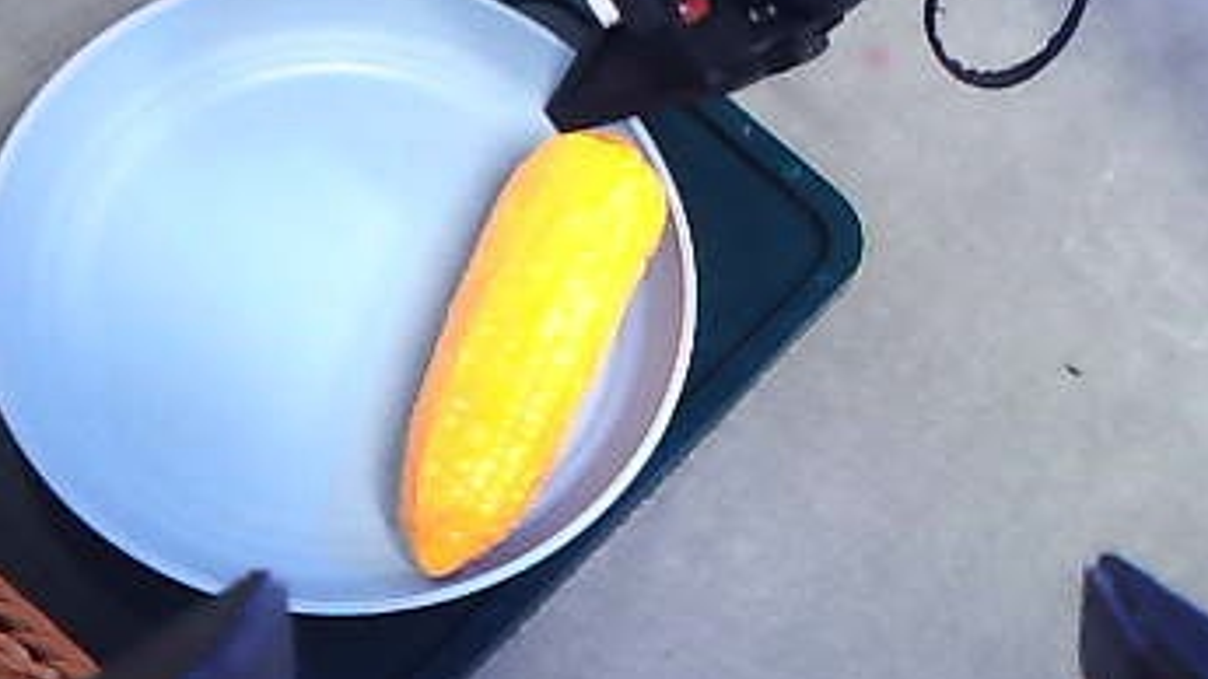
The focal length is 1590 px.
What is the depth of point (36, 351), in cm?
43.8
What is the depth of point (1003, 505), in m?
0.505
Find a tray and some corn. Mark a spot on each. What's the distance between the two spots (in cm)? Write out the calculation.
Tray: at (772, 243), depth ≈ 53.4 cm
Corn: at (533, 348), depth ≈ 45.2 cm
Difference in the image plane ≈ 7.8 cm
Depth difference = 53.4 - 45.2 = 8.2 cm
Distance = √(difference in the image plane² + depth difference²) = √(7.8² + 8.2²) = 11.3 cm
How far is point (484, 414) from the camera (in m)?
0.440
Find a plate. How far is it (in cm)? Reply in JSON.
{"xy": [215, 295], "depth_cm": 48.1}
